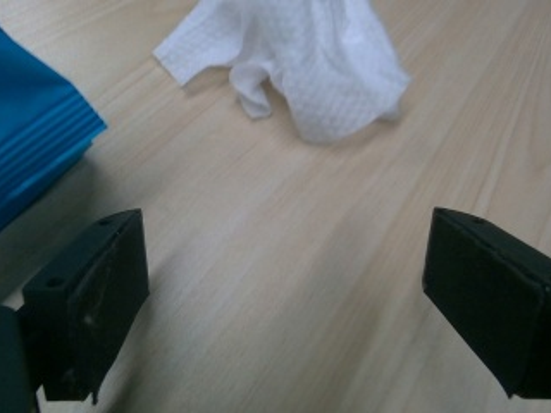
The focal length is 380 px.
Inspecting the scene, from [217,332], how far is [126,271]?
0.037m

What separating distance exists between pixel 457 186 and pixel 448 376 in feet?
0.230

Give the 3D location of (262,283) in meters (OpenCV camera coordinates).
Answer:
(-0.004, 0.024, 0.115)

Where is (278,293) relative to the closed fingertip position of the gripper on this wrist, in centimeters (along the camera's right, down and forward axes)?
(-0.1, 1.9, 0.1)

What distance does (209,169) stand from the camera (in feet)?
0.439

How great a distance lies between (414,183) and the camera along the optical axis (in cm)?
14.5

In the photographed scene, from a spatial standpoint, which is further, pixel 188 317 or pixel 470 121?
pixel 470 121

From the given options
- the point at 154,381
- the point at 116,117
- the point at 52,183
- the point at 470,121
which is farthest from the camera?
the point at 470,121

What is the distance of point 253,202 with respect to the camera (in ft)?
0.426

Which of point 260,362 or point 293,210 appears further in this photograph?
point 293,210

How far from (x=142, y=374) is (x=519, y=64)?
219 mm

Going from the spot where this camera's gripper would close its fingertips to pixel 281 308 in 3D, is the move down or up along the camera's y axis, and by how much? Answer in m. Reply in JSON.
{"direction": "down", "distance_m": 0.023}

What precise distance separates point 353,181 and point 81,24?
0.140m

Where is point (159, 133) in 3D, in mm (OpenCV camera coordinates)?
(-44, -28, 139)

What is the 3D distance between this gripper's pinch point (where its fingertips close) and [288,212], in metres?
0.017

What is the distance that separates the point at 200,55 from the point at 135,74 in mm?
30

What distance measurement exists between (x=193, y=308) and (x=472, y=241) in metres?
0.074

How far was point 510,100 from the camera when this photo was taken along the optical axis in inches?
7.04

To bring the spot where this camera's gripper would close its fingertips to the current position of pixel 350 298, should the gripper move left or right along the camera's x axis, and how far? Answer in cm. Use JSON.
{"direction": "right", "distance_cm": 2.1}

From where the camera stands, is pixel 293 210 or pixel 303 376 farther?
pixel 293 210

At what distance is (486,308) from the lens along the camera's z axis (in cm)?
7.8

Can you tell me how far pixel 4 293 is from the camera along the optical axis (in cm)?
10.1

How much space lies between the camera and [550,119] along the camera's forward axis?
6.94 inches

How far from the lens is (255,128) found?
147 mm

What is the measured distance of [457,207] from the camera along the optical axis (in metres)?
0.142

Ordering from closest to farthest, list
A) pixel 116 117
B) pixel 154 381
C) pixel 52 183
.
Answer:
pixel 154 381, pixel 52 183, pixel 116 117

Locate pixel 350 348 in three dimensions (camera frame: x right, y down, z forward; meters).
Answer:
(0.022, 0.041, 0.110)
